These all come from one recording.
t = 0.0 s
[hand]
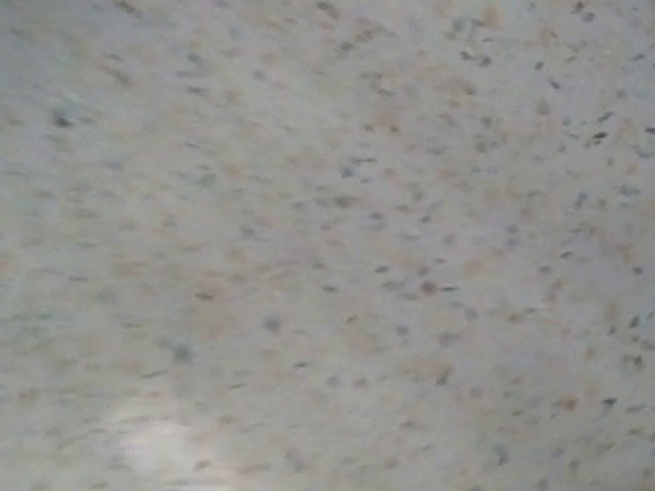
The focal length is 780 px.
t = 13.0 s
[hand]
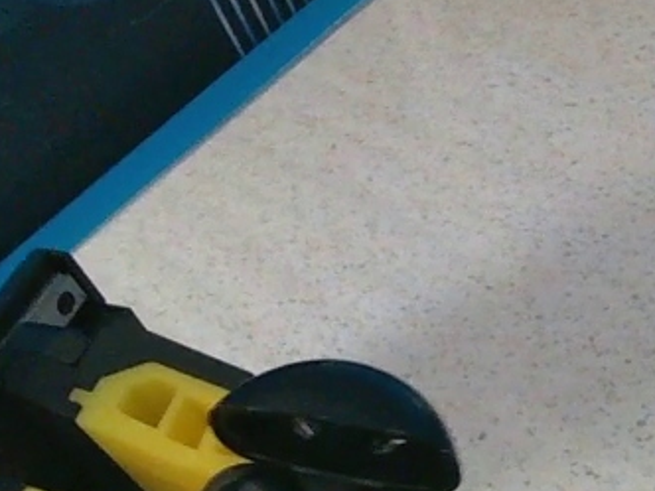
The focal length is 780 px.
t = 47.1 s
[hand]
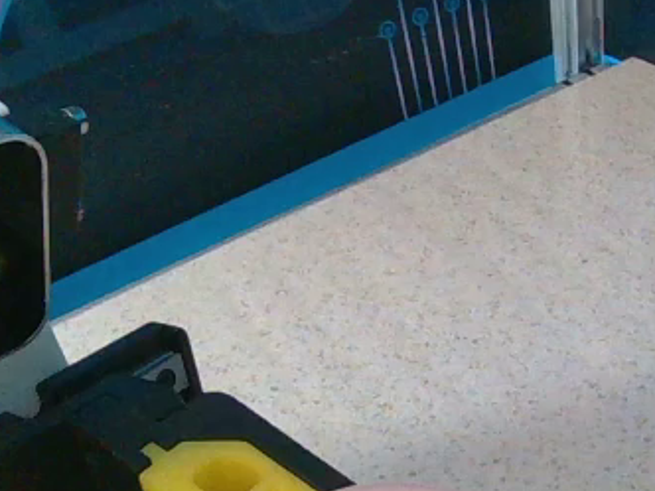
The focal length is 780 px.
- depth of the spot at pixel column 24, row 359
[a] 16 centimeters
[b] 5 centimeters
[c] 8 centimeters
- [a]
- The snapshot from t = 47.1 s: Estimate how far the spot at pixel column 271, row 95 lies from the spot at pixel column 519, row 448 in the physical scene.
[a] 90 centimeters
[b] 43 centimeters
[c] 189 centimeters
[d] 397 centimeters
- [b]
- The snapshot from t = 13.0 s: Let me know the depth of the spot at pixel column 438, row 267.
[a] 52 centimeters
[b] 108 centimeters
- [a]
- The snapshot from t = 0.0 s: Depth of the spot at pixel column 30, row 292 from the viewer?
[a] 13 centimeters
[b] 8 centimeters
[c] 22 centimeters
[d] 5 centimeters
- [c]
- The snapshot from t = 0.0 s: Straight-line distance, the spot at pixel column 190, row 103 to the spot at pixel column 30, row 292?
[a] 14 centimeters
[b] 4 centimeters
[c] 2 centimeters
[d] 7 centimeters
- [d]
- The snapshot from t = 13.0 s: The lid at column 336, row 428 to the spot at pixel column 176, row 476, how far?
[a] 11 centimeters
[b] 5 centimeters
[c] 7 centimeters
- [b]
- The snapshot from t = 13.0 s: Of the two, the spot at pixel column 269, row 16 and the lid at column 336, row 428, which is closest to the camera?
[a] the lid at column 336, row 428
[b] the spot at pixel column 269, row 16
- [a]
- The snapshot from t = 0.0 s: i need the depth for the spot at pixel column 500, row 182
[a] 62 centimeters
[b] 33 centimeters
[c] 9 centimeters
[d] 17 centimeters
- [d]
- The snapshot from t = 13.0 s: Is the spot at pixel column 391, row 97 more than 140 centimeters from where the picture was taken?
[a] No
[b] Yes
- [a]
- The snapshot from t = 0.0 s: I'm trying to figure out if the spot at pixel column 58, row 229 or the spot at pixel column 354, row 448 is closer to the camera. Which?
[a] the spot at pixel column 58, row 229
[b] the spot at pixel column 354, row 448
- [b]
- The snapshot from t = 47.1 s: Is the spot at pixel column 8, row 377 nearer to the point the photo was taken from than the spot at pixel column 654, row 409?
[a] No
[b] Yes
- [b]
